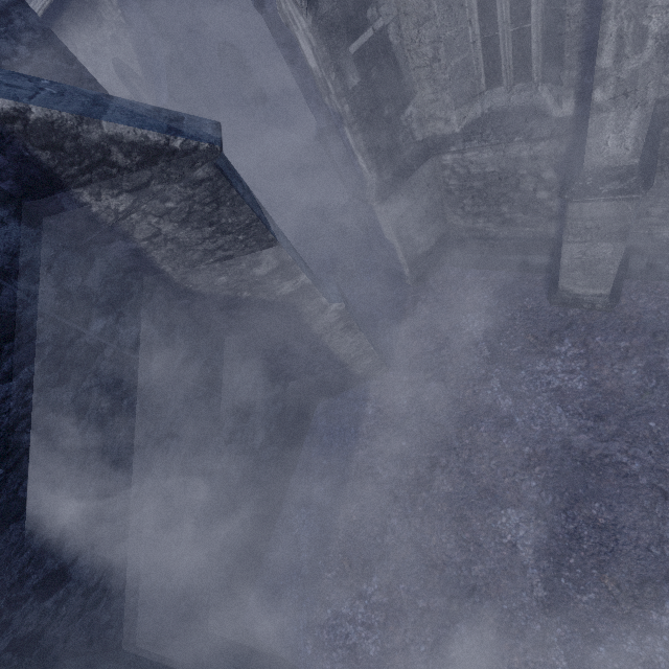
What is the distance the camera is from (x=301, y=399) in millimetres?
6473

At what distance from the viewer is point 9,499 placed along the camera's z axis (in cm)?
299

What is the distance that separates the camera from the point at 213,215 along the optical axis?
343 centimetres

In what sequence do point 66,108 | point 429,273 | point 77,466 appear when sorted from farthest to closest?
1. point 429,273
2. point 77,466
3. point 66,108

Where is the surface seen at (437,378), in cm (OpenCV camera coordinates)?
(186, 80, 603)

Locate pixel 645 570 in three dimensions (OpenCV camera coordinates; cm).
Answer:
(350, 266, 377)

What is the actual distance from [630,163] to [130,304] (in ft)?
18.5

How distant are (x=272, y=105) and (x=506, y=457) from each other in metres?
12.3

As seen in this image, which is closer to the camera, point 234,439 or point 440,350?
point 234,439

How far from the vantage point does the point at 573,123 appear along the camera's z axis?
442 cm

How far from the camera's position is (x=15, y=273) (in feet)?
9.67

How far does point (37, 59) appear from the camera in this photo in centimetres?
480

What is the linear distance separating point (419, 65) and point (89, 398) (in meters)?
6.00

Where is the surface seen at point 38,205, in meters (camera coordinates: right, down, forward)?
(-2.66, -1.16, 3.00)

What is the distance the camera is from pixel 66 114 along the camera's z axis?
2.57 meters

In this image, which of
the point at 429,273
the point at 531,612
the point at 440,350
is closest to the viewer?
the point at 531,612

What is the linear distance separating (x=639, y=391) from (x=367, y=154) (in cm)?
517

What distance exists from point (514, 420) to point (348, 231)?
19.7 ft

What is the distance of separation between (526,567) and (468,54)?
6.78 metres

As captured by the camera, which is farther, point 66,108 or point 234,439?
point 234,439

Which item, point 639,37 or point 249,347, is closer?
point 639,37

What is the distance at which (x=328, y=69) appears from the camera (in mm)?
4246

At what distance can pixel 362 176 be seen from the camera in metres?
5.69
